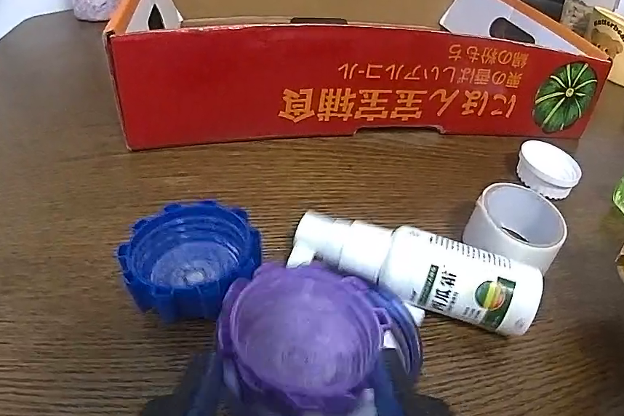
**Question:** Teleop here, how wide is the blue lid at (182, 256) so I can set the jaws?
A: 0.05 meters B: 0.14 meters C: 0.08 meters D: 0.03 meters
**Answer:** A

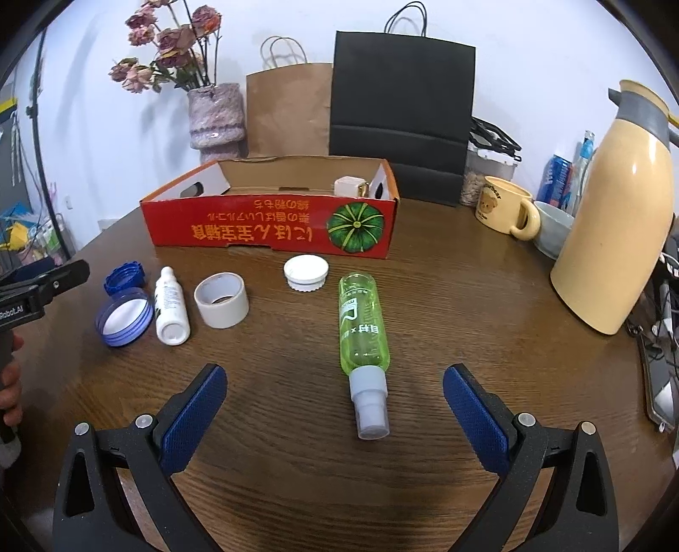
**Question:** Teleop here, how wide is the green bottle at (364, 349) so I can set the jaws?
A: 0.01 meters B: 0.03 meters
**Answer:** B

